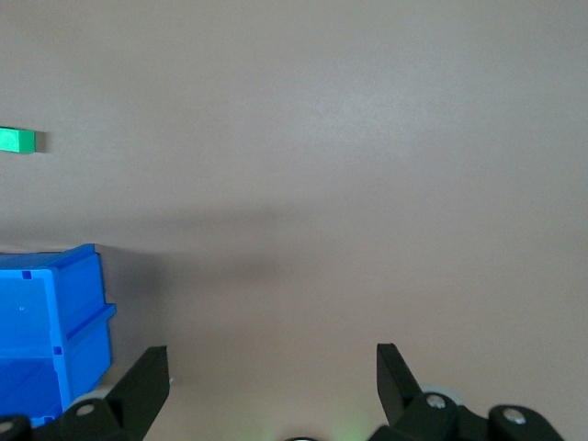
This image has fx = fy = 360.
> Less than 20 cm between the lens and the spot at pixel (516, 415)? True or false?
true
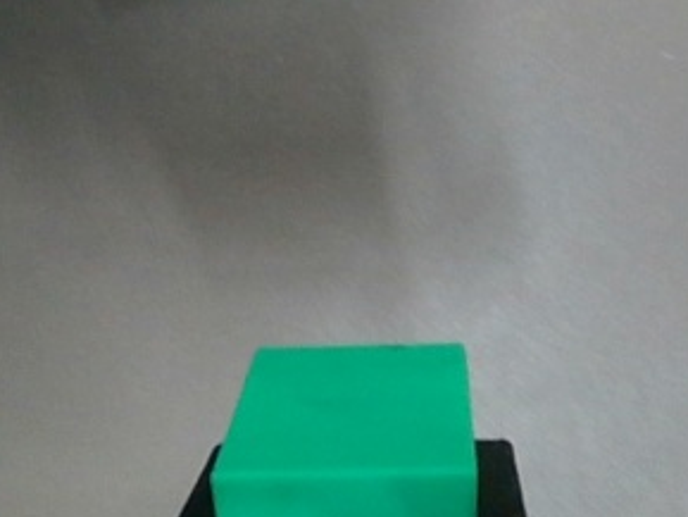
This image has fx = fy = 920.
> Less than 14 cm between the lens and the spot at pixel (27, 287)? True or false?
false
